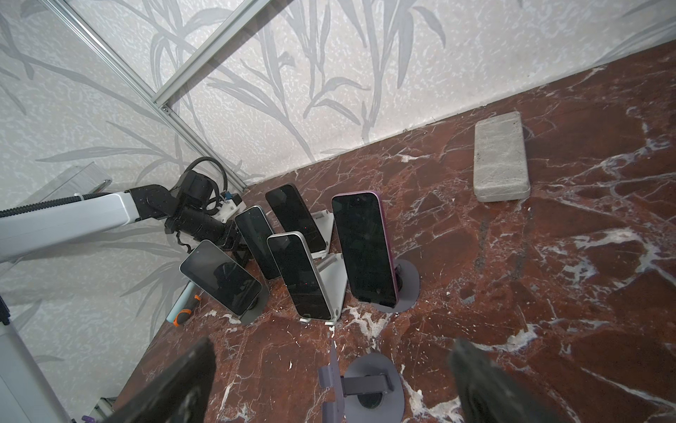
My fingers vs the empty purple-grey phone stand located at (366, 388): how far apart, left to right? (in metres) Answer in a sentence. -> For the fingers to line up with the empty purple-grey phone stand located at (366, 388), the hand should shift 0.041 m right.
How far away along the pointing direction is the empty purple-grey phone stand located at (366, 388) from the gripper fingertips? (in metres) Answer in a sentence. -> The along-axis distance from the fingertips to the empty purple-grey phone stand located at (366, 388) works out to 0.100 m.
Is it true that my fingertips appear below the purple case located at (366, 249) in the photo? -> Yes.
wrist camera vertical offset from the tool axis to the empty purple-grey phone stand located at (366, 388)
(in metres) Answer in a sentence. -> In tool coordinates, the vertical delta from the gripper's pointing axis to the empty purple-grey phone stand located at (366, 388) is 0.206 m down.
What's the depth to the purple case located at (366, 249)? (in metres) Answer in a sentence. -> The camera is separated from the purple case located at (366, 249) by 0.307 m.
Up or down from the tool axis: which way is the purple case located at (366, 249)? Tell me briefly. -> It's down in the gripper's frame.
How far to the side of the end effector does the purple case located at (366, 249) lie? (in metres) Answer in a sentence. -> The TCP must translate sideways to align with the purple case located at (366, 249), by 0.044 m right.
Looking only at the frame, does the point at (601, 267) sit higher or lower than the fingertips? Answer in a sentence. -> In the frame, the point at (601, 267) appears higher than the fingertips.
